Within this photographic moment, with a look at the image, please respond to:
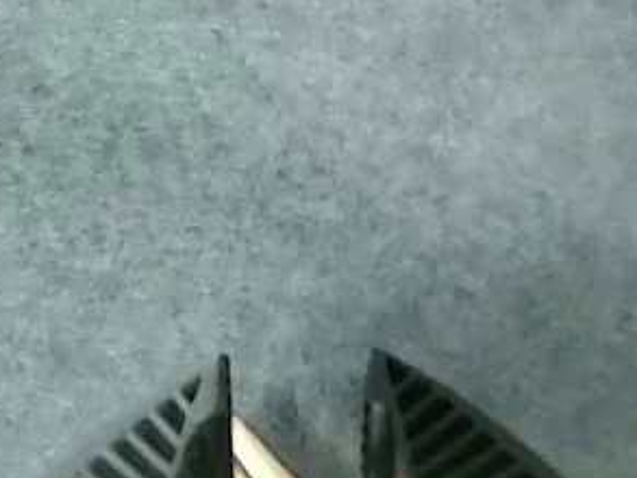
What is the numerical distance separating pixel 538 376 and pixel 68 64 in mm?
95

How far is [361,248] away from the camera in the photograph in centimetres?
16.4

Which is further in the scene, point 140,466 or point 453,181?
point 453,181

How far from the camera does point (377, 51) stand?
16.7cm

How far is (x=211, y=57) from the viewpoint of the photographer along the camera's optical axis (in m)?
0.167

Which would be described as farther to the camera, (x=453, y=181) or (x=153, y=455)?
(x=453, y=181)

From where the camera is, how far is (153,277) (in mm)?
165

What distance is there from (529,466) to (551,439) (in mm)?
60

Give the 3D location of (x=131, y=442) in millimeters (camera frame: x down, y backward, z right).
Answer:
(23, -110, -21)

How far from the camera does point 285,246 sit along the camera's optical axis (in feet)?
0.540

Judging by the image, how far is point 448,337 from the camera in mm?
163

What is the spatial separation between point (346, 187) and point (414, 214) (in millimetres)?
12

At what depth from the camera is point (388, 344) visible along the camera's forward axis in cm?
16.3

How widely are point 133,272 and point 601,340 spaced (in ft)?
0.257

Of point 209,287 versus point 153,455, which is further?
point 209,287

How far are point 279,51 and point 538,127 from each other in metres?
0.046

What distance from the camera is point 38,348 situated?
164 mm

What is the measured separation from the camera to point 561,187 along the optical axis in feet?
0.540

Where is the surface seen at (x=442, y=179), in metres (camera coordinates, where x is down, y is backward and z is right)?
(-0.010, -0.165, 0.021)

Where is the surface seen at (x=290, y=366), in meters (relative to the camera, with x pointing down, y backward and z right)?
(0.021, -0.163, -0.005)

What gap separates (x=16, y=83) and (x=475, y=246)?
0.083m
